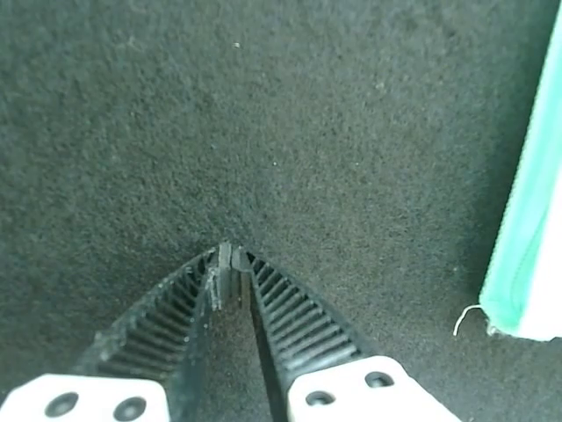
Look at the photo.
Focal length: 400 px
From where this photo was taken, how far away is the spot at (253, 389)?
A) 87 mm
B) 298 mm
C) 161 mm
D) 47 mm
C
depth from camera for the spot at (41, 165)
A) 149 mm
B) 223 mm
A
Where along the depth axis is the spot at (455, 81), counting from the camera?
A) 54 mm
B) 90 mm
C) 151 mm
C
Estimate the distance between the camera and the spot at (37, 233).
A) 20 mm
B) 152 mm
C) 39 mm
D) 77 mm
B
